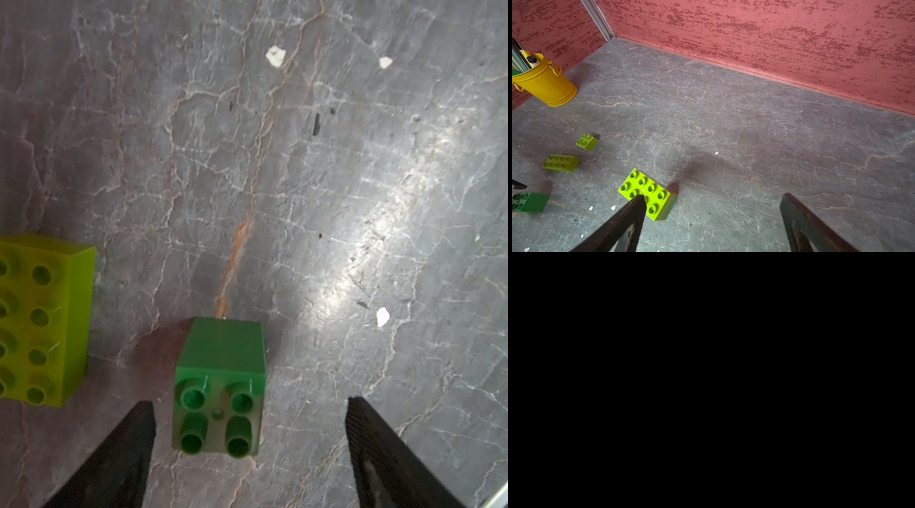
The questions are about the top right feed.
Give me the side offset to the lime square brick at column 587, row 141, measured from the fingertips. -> Maybe 31.8 cm to the left.
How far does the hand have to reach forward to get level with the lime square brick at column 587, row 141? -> 23.5 cm from the fingertips.
